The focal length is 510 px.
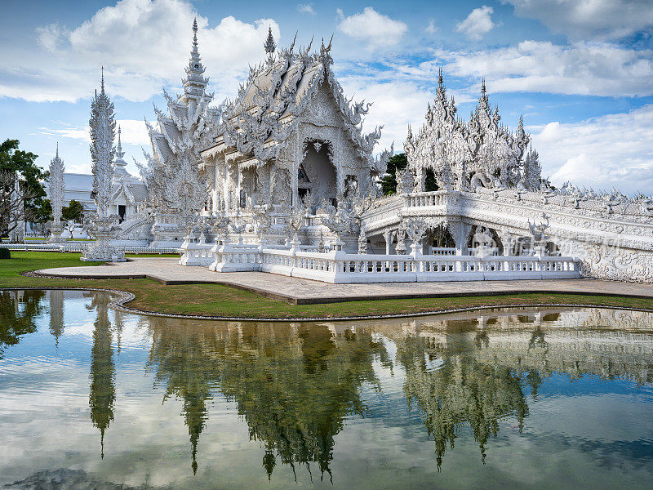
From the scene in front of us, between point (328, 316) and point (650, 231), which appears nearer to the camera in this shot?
point (328, 316)

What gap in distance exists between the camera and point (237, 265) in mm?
17188

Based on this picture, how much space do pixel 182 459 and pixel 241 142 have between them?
24.6 metres

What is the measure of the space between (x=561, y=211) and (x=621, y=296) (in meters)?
6.27

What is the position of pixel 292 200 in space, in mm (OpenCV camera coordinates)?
(-1807, -2373, 26938)

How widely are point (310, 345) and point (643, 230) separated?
13.5 metres

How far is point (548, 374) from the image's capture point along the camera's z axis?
17.3 feet

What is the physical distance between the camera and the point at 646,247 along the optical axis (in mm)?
15344

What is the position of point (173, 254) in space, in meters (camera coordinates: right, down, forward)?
(-8.89, 0.55, 29.34)

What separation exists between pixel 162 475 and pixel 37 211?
165ft

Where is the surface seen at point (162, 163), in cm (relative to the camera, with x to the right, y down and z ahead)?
(-1307, -649, 4034)

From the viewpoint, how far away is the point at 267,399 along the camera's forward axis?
4336mm

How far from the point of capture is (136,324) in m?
7.83

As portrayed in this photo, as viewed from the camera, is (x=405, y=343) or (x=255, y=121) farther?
(x=255, y=121)

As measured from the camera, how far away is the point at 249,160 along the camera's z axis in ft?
89.9

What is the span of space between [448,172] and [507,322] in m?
13.0

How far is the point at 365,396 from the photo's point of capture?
14.7 feet

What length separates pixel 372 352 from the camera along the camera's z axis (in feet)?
20.0

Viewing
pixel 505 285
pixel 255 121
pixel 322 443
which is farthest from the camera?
pixel 255 121

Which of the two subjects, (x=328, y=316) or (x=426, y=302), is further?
(x=426, y=302)

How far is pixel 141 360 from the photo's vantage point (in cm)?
562

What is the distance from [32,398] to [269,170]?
2301 cm

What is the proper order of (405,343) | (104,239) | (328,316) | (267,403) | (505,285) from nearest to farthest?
(267,403) → (405,343) → (328,316) → (505,285) → (104,239)
